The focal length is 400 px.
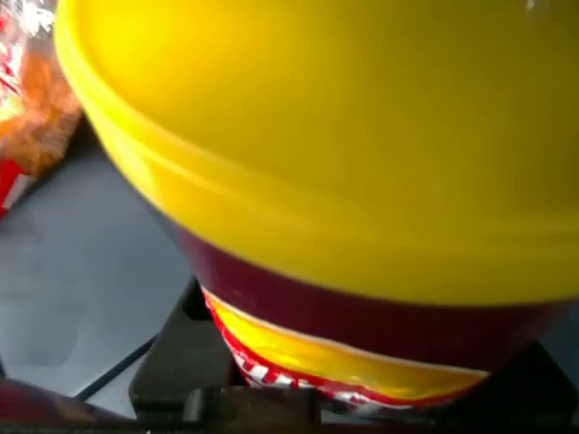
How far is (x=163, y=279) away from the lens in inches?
10.98

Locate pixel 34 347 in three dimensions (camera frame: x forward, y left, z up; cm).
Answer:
(25.5, 16.2, -8.3)

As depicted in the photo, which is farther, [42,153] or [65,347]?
[42,153]

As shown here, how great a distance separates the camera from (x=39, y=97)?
0.297m

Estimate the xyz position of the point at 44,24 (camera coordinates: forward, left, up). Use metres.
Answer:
(0.276, 0.168, 0.132)

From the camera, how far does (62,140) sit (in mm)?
332

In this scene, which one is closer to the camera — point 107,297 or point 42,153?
point 107,297

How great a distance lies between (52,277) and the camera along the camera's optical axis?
285 mm

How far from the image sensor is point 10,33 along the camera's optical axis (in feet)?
0.972

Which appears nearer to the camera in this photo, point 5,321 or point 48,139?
point 5,321

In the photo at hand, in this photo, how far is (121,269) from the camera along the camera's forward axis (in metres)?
0.286

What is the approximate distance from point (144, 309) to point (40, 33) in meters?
0.203

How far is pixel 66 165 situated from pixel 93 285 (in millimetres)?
128

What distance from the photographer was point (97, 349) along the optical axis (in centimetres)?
25.2

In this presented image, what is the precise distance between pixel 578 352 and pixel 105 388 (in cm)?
27.9

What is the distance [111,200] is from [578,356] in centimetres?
33.9

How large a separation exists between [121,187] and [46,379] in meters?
0.151

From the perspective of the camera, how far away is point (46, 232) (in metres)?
0.310

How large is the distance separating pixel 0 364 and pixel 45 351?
0.027 metres

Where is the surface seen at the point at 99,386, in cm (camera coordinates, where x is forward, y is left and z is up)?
(23.9, 11.3, -10.1)

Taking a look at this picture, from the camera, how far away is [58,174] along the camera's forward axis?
344 mm
